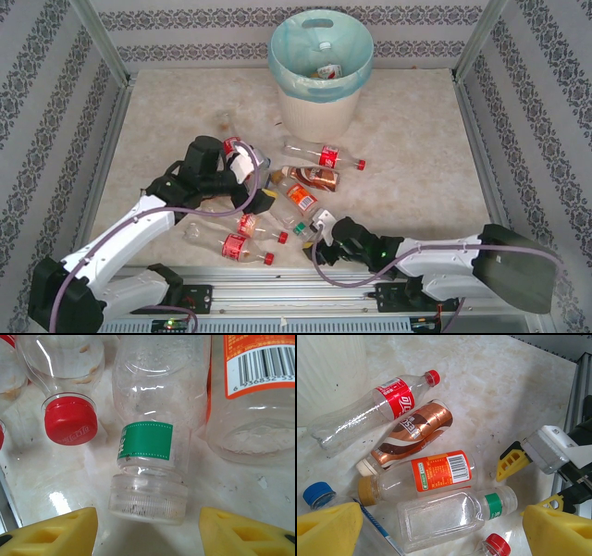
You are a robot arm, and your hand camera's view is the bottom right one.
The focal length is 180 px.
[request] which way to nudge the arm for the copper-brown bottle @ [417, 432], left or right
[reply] Left.
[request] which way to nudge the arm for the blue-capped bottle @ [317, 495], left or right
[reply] Left.
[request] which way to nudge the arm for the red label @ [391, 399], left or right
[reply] Left.
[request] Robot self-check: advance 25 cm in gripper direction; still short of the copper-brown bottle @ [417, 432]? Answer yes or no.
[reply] No.
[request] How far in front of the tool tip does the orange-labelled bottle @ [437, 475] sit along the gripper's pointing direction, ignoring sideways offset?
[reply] 12.7 cm.
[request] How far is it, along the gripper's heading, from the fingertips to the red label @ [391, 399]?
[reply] 22.4 cm.
